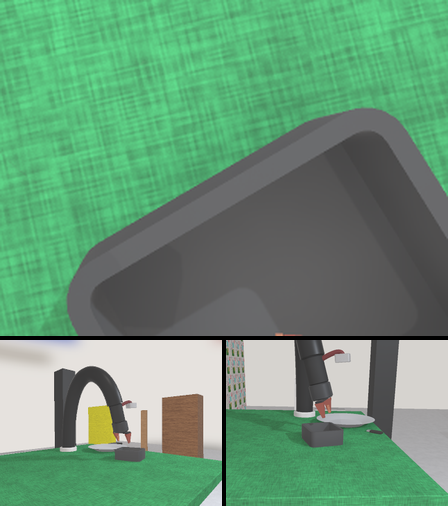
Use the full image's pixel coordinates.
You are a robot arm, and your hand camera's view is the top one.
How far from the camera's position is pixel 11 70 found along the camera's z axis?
0.672 feet

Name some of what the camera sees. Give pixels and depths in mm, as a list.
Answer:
- tray [320, 277]: 218 mm

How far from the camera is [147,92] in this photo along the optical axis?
21.2cm

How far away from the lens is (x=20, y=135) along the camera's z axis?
20.6cm

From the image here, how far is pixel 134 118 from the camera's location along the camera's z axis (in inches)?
8.33

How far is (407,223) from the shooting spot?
0.677 feet

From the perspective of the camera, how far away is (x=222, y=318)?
0.214m
